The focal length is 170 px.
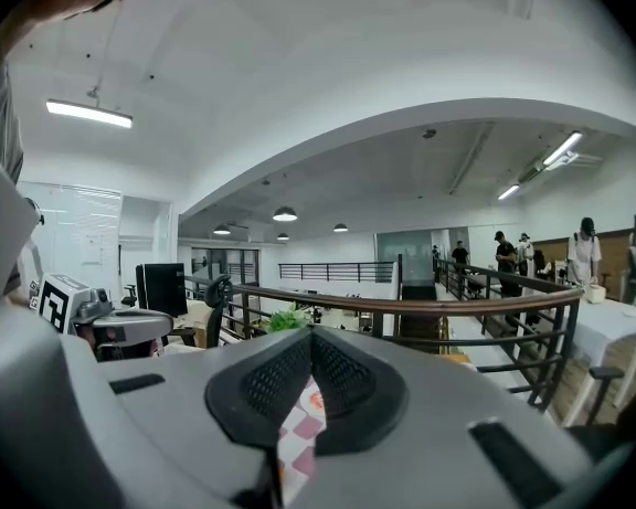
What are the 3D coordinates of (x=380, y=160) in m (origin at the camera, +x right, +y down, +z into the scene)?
(1.365, -2.019, 3.193)

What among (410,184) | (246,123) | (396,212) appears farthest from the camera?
(396,212)

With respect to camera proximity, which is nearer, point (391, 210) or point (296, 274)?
point (391, 210)

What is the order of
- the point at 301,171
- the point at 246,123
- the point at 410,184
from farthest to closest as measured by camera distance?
the point at 410,184, the point at 301,171, the point at 246,123

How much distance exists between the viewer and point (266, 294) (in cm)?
138.5

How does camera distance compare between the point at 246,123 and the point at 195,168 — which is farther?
the point at 195,168

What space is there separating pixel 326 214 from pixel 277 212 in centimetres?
297.5

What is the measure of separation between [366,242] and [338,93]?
205.76 inches

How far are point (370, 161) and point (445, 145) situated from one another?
158.1cm

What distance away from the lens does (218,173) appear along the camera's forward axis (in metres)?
1.831

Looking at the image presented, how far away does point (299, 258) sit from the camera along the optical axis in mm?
7028

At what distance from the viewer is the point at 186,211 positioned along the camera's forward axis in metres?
2.483

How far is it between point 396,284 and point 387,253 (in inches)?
45.44

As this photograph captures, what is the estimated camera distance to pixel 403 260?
5.404 m

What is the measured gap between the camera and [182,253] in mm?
4929

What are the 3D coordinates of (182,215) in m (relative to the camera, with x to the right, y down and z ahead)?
(-2.689, -0.752, 2.694)

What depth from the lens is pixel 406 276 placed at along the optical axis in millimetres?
5354

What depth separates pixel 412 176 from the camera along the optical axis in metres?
3.667

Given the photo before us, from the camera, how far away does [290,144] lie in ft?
3.915

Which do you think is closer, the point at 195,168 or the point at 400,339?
the point at 400,339

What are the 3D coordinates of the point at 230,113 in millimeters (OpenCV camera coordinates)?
(-1207, -1958, 1694)

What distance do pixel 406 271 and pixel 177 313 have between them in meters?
5.984

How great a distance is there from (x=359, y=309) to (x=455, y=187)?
501.7 cm
